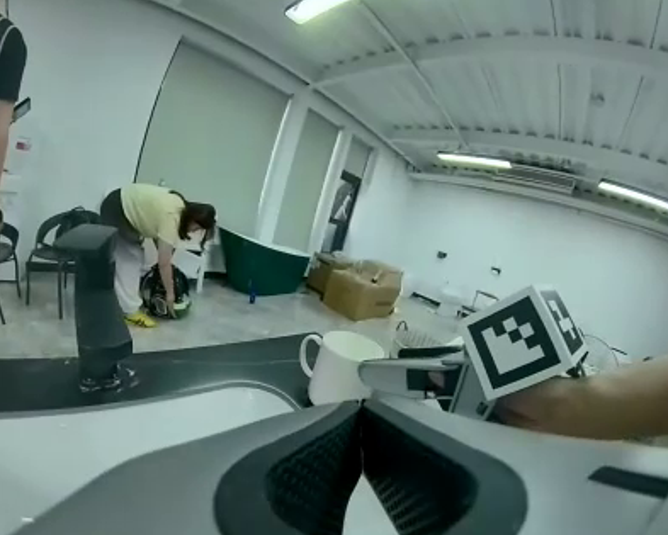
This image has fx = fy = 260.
[request] What is the true 3D distance from point [121, 253] to point [432, 277] (centimetres)? Digits only.
[reply] 497
[request] Estimate the distance from the camera to the mug. Measure in centimetres. Digits only.
[reply] 30
[request] Checking: how far is point [492, 131] from point [320, 168] (centimetres)? Digits only.
[reply] 255
